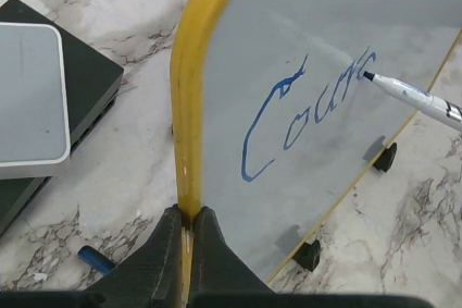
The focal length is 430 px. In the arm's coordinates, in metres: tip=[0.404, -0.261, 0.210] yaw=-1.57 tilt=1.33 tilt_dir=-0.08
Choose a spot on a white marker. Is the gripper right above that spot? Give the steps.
White marker: at (460, 119)
Spot straight below the gripper: (191, 219)
Gap right in the picture ≈ 0.127 m
Gap up in the picture ≈ 0.058 m
Picture right, in the arm's axes = (cos(yaw), sin(yaw)) = (cos(-1.57), sin(-1.57)) = (0.001, -1.000)
Picture up, in the arm's axes = (-sin(yaw), cos(yaw)) = (1.000, 0.001)
Move = gap right × picture right + gap up × picture up = 0.127 × (0.001, -1.000) + 0.058 × (1.000, 0.001) = (0.058, -0.127) m
Target = tip + move = (0.404, -0.261) + (0.058, -0.127) = (0.462, -0.388) m
Distance to move = √(0.058² + (-0.127)²) = 0.140 m
Lined up (within 0.02 m)? 0.140 ≥ 0.02, so no
